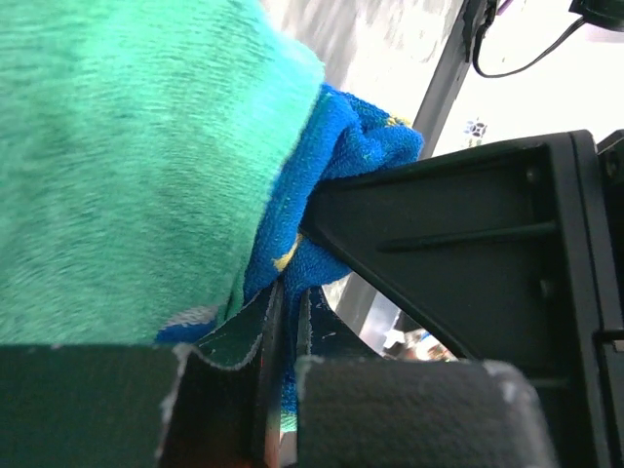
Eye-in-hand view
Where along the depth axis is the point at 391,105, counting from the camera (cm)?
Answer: 23cm
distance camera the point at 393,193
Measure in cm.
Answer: 12cm
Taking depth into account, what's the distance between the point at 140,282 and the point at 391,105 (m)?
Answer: 0.19m
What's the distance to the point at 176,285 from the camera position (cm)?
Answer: 10cm
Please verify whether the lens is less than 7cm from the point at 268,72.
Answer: no
